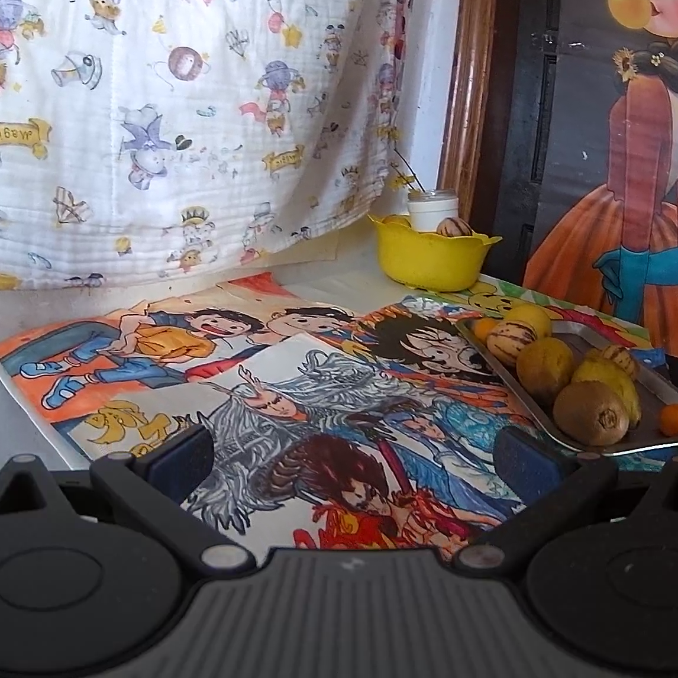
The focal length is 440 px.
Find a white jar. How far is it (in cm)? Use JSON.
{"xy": [430, 207], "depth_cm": 65.8}
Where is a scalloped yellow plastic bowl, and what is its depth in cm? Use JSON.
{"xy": [423, 261], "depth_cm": 65.9}
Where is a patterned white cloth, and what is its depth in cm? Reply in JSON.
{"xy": [107, 97], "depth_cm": 28.5}
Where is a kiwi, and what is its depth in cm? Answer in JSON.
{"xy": [591, 415], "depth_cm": 27.1}
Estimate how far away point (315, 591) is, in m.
0.050
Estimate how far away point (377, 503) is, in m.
0.208
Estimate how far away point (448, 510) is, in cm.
22.0
